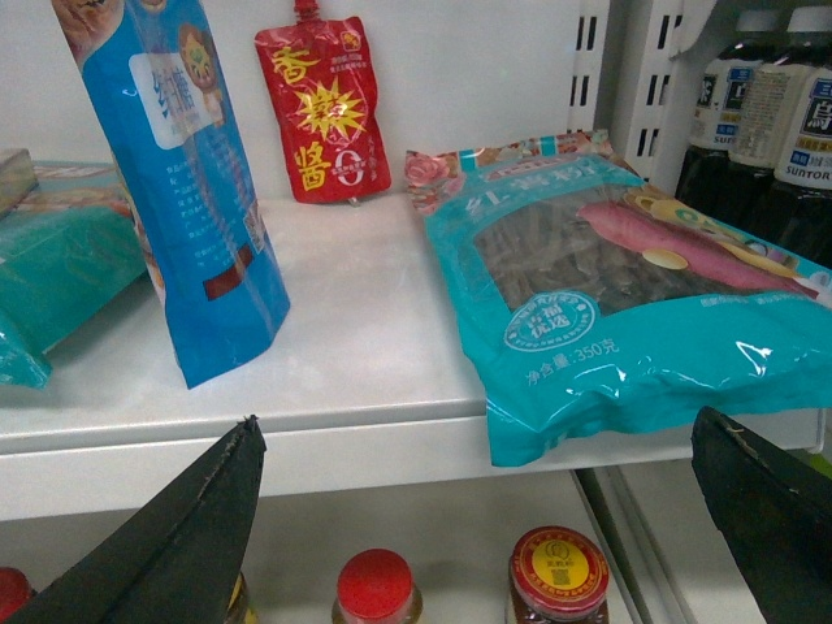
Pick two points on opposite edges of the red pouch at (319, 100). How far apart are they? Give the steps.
True span ≈ 9.3 cm
Edge pixels: (276, 112), (376, 86)
Span in pixels = √((376 - 276)² + (112 - 86)²) = 103 px
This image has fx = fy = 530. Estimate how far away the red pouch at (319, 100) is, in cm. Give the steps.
Depth = focal length · true span / span in pixels = 530 · 9.3 / 103 = 47.9 cm
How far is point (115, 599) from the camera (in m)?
0.060
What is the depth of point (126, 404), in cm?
24.3
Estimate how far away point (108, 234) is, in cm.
30.8
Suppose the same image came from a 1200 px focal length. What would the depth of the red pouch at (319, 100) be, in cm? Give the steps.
Depth = focal length · true span / span in pixels = 1200 · 9.3 / 103 = 108.3 cm
